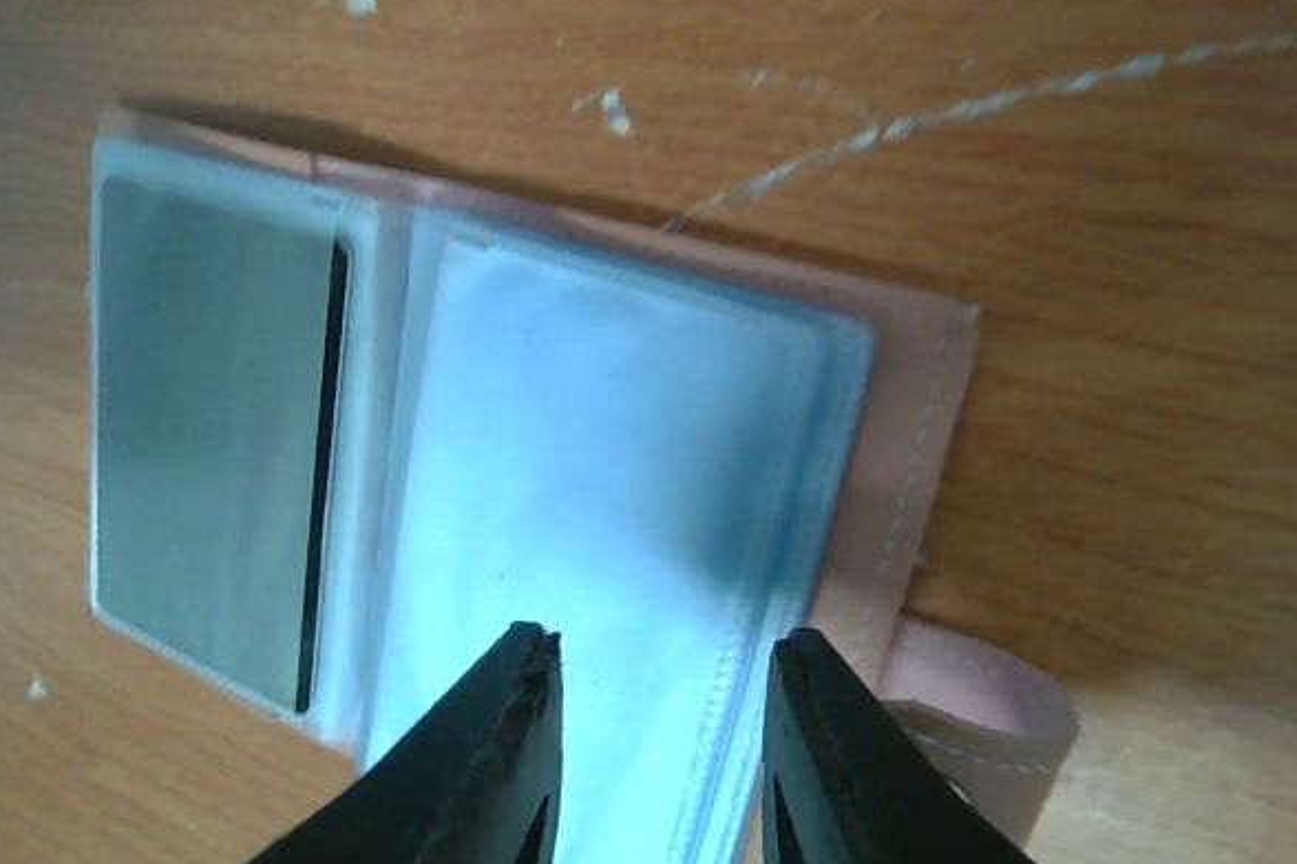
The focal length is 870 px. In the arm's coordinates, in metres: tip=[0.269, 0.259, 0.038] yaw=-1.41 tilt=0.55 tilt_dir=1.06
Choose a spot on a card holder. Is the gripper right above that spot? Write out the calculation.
Card holder: at (487, 407)
Where the gripper would land: (742, 594)
Gap right in the image ≈ -0.038 m
Gap up in the image ≈ 0.022 m
Image right, in the arm's axes = (cos(yaw), sin(yaw)) = (cos(-1.41), sin(-1.41)) = (0.160, -0.987)
Image up, in the arm's axes = (-sin(yaw), cos(yaw)) = (0.987, 0.160)
Move = gap right × image right + gap up × image up = -0.038 × (0.160, -0.987) + 0.022 × (0.987, 0.160) = (0.016, 0.041) m
New position = tip + move = (0.269, 0.259) + (0.016, 0.041) = (0.285, 0.300) m
Length of the move = √(0.016² + 0.041²) = 0.044 m
Lined up (within 0.02 m)? 0.044 ≥ 0.02, so no
